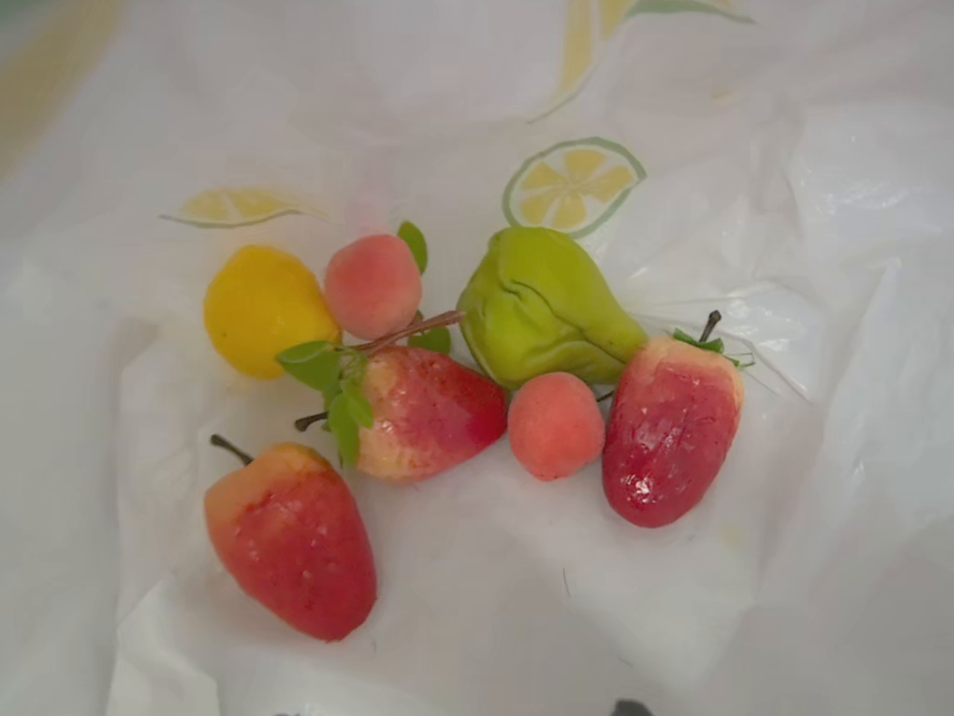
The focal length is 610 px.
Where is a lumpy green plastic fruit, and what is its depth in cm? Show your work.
Pixel: (545, 320)
Edge pixels: (489, 247), (586, 382)
Apparent size = sqrt((586 - 489)^2 + (382 - 247)^2) = 166 px
True size ≈ 6.5 cm
Distance = focal length * true size / apparent size = 610 * 6.5 / 166 = 23.9 cm
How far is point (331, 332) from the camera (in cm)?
24.3
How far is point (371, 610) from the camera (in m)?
0.24
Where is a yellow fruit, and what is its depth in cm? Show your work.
Pixel: (266, 309)
Edge pixels: (212, 341), (316, 279)
Apparent size = sqrt((316 - 212)^2 + (341 - 279)^2) = 121 px
True size ≈ 5.0 cm
Distance = focal length * true size / apparent size = 610 * 5.0 / 121 = 25.2 cm
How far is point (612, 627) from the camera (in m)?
0.23
